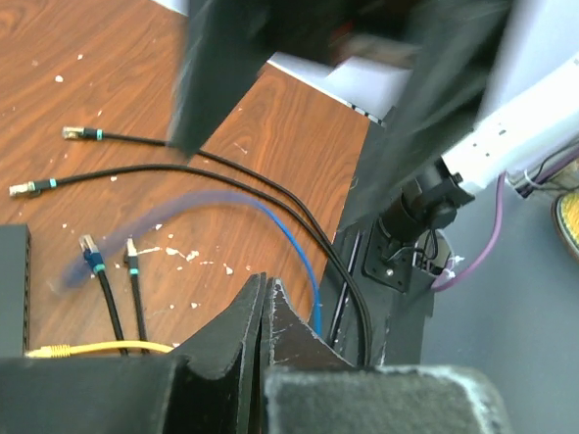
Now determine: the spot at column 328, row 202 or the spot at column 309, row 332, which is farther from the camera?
Probably the spot at column 328, row 202.

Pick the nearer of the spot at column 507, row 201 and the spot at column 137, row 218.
The spot at column 137, row 218, it seems.

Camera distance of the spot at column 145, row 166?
480 mm.

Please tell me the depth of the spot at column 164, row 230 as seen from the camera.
Depth: 447 mm.

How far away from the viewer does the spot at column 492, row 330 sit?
The spot at column 492, row 330 sits about 532 mm away.

